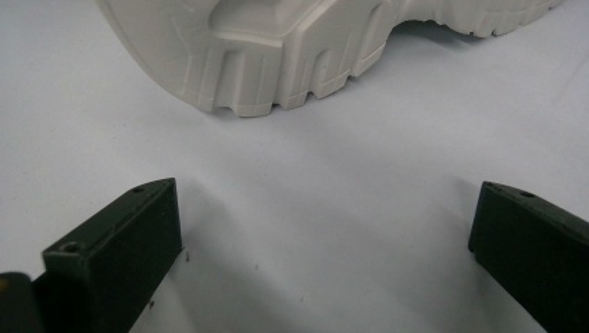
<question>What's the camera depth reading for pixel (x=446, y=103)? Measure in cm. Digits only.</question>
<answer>12.3</answer>
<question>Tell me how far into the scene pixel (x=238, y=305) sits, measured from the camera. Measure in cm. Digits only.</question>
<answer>9.1</answer>
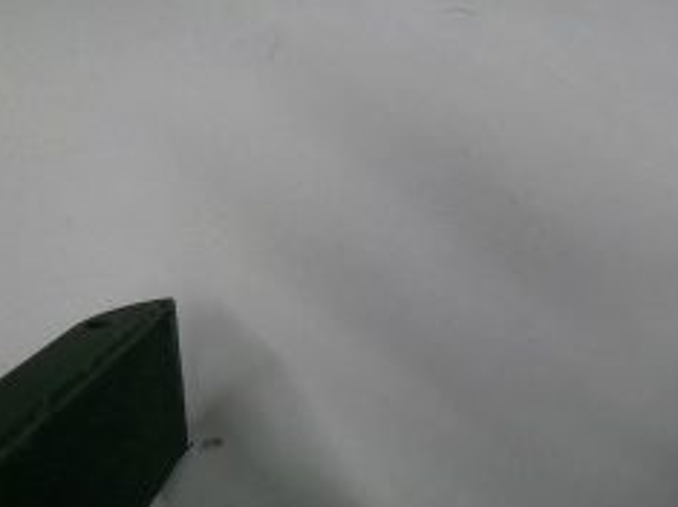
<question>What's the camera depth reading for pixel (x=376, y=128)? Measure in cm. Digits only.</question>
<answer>12.5</answer>
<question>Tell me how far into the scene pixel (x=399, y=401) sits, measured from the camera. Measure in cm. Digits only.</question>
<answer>10.1</answer>
